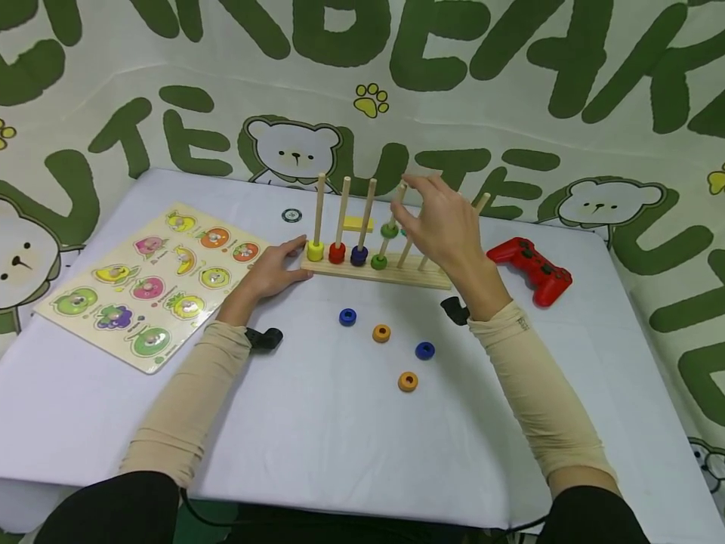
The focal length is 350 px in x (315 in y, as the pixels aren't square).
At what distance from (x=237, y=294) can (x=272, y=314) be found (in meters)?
0.082

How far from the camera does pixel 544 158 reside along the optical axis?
0.625 meters

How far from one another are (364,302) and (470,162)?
0.346 metres

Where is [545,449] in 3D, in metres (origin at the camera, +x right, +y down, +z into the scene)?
(0.189, 0.203, 0.362)

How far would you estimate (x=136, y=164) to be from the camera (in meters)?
0.676

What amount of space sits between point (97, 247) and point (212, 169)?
0.880 feet

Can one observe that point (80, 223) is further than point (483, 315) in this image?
Yes

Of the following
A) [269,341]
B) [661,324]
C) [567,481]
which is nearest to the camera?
[567,481]

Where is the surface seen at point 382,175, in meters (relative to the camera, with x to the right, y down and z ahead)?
(0.038, -0.210, 0.682)

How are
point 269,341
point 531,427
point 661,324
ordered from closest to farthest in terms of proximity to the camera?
1. point 531,427
2. point 269,341
3. point 661,324

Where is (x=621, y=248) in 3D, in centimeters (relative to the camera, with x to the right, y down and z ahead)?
(54.4, -5.5, 73.8)

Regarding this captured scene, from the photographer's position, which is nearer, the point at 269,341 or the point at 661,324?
the point at 269,341

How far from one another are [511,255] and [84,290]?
2.377 feet

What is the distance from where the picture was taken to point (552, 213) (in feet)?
2.462

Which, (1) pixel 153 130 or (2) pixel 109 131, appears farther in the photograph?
(1) pixel 153 130

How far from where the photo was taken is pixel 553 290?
2.079 feet

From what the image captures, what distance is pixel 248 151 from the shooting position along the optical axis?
67.7 cm

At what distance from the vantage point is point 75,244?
587 mm

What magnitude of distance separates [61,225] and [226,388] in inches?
16.59

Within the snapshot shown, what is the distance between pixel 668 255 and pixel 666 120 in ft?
0.866

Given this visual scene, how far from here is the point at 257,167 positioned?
0.709 meters

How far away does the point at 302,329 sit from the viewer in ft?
1.806

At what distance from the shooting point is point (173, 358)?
1.632 ft
